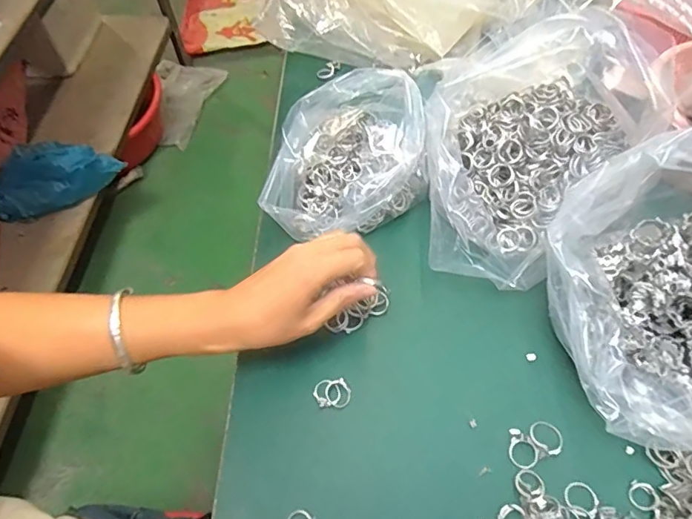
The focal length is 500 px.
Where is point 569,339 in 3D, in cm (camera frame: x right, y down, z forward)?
(16.0, 5.7, 36.5)

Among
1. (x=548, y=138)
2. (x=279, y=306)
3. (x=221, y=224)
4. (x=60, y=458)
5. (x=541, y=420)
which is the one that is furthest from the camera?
(x=221, y=224)

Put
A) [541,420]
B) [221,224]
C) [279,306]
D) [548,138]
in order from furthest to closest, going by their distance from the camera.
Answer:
[221,224]
[548,138]
[541,420]
[279,306]

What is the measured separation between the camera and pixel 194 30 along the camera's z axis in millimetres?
1790

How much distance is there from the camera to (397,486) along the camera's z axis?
0.363 meters

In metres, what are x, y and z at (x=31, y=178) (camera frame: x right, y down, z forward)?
(-0.695, -0.179, 1.074)

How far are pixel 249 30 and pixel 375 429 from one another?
170.0 centimetres

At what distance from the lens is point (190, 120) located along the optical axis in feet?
5.253

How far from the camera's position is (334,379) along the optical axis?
0.396 m

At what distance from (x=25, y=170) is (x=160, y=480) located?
0.738 meters

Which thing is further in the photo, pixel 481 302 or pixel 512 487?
pixel 481 302

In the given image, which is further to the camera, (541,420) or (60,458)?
(60,458)

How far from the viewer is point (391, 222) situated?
49.2 cm

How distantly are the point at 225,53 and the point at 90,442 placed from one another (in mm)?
1256

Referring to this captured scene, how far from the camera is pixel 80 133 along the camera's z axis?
1.244m

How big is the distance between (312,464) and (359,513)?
1.85 inches

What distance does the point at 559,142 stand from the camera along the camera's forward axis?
0.435 metres

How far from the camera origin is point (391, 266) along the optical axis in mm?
459

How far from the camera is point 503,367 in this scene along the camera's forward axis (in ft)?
1.344

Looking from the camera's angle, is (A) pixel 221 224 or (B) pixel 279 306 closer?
(B) pixel 279 306

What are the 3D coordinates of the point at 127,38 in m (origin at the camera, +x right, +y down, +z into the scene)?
(-0.644, -0.654, 1.447)

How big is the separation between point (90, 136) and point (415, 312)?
1.157m

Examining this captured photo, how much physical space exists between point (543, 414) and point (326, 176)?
273 mm
